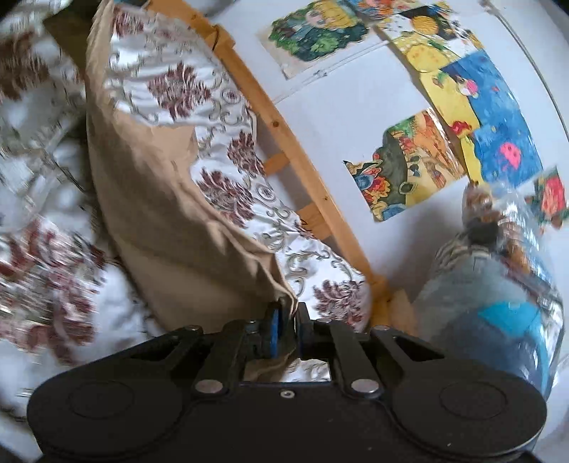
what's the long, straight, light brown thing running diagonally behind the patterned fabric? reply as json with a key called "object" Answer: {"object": "wooden bed frame rail"}
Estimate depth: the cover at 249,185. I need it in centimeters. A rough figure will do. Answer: Roughly 74 cm from the viewpoint.
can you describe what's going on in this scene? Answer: it's a tilted view of what looks like a bedroom, with white fabric covered in dark reddish floral patterns and a plain tan cloth lying over it. a wooden rail runs along the far side, and bright, colorful pictures hang on the pale wall behind it. there's a bulging clear plastic bag of stuff on the right, and the black gripper shows at the bottom.
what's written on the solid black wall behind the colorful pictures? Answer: the wall behind the pictures is actually white or pale grey, not black, and i don't see any writing on it.
